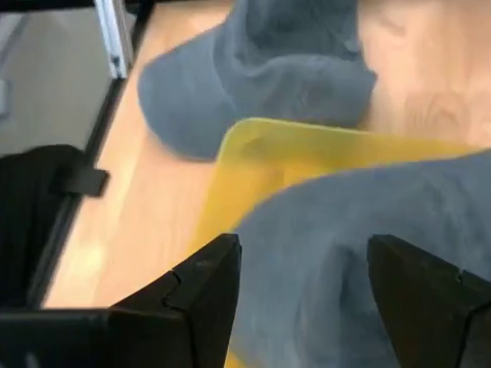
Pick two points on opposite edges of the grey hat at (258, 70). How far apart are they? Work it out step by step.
Real size ≈ 20.7 cm
Opposite edges: (139, 97), (359, 48)
Size in pixels = √((359 − 139)² + (97 − 48)²) = 225 px
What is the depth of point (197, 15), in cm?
40.2
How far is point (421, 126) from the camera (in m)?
0.273
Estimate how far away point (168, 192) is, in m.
0.301
